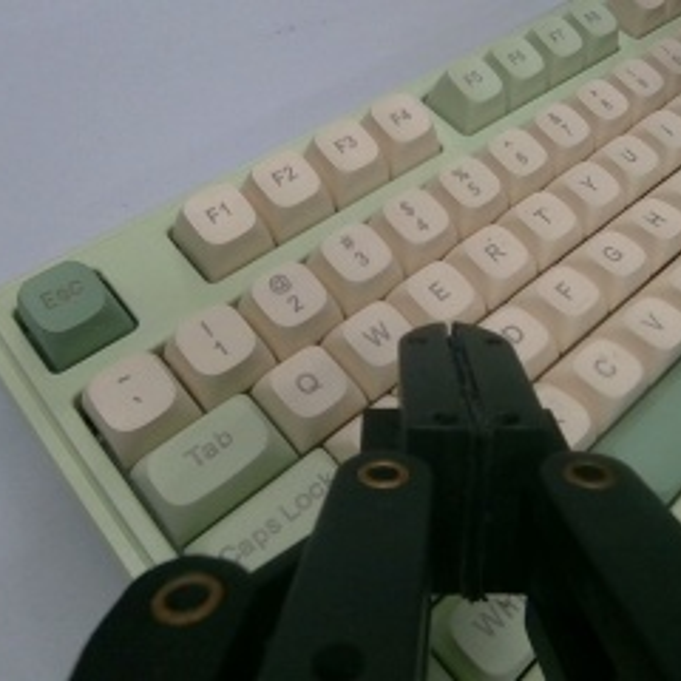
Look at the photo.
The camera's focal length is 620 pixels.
true width of the green Esc key: 0.7 in
the keyboard vs the green Esc key closest: The green Esc key
the keyboard seen at (x=676, y=205) ↔ the green Esc key seen at (x=72, y=313) distance: 6.0 in
